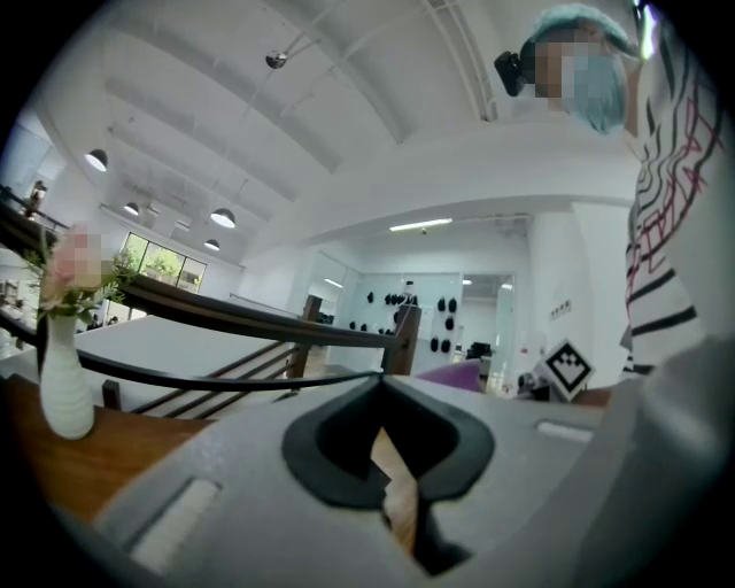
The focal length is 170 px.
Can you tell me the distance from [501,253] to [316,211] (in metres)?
3.60

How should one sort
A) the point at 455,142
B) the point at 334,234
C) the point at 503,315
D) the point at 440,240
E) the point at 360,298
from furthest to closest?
the point at 360,298 > the point at 440,240 > the point at 503,315 > the point at 334,234 > the point at 455,142

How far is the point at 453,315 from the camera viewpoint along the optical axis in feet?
10.59

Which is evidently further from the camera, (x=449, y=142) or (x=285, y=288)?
(x=285, y=288)

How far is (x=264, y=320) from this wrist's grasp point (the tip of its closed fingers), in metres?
0.47

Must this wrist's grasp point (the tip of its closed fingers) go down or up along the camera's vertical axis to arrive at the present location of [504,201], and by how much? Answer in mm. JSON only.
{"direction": "up", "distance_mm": 844}

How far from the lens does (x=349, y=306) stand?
452.2cm

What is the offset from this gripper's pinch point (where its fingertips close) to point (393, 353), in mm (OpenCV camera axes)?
(111, 366, 1053)

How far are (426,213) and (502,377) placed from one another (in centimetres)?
305.7

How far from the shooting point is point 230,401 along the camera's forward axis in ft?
4.42

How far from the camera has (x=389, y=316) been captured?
3.91 metres

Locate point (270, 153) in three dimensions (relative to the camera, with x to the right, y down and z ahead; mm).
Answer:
(-2115, -2801, 2586)

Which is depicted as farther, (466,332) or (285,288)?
(466,332)

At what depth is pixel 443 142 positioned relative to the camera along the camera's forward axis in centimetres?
170.8

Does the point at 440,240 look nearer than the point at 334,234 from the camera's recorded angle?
No

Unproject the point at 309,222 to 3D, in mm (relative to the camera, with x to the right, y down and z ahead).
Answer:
(-1206, -1284, 2892)

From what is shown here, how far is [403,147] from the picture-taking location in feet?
6.90

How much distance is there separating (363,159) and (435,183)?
5.977 ft

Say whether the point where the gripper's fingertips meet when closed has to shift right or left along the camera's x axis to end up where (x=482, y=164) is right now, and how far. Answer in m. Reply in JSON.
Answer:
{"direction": "right", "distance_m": 1.057}

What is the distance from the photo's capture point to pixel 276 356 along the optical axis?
1915 millimetres

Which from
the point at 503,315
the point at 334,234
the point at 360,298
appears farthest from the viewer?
the point at 360,298

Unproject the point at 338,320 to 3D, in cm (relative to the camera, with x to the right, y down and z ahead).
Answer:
(-95.2, 70.4, 425.3)

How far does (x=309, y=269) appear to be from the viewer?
3.56 meters

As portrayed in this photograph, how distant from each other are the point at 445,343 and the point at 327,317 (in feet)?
9.36

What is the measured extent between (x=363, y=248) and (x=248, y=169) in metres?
3.47

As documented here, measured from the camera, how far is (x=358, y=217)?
2100 millimetres

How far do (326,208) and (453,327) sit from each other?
316.7cm
